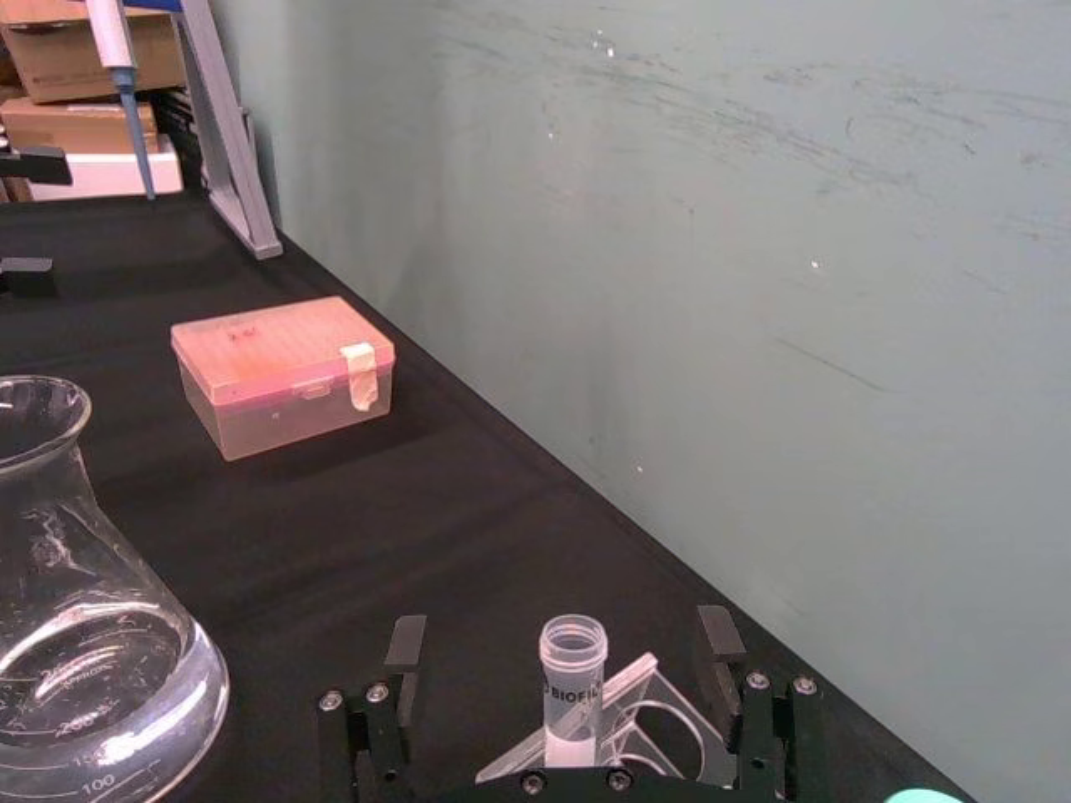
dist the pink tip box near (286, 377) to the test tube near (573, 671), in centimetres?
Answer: 27.6cm
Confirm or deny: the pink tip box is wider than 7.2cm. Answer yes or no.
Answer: yes
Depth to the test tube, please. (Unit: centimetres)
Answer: 17.2cm
